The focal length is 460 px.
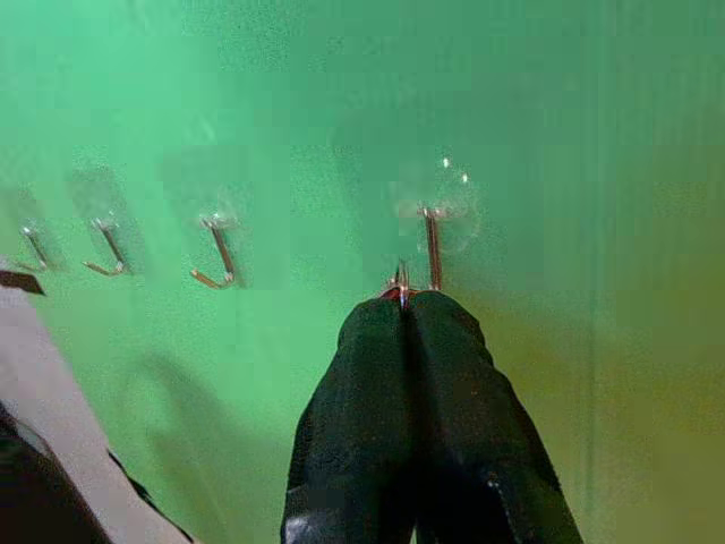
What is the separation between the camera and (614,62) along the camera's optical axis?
3.12 inches

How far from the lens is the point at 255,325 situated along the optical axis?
0.593 ft

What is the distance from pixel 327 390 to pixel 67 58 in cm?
17.6

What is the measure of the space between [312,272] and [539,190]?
0.08m

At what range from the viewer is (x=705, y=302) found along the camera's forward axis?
90 mm

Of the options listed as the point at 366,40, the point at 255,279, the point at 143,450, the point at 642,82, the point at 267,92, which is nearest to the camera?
the point at 642,82

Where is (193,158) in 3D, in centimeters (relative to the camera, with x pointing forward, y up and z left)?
(15.6, 3.8, 5.8)

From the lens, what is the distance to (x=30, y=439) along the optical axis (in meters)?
0.63

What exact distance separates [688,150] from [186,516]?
15.97 inches

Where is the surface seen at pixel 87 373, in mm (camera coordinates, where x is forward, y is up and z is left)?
(343, -78, 206)

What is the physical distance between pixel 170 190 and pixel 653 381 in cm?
16.4

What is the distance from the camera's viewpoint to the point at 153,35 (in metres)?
0.14

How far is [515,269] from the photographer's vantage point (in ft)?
0.36

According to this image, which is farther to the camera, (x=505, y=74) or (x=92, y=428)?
(x=92, y=428)

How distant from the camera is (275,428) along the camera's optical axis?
209 mm

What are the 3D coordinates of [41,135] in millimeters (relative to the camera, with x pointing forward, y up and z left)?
(212, 62, 149)

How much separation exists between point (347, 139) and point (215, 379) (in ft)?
0.50

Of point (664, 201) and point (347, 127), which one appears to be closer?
point (664, 201)

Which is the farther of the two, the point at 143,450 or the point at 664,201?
the point at 143,450

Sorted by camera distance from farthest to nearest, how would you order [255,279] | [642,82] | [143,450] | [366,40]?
[143,450] → [255,279] → [366,40] → [642,82]

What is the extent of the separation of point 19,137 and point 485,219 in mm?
237

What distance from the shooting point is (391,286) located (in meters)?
0.13

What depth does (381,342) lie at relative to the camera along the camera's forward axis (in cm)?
7.7
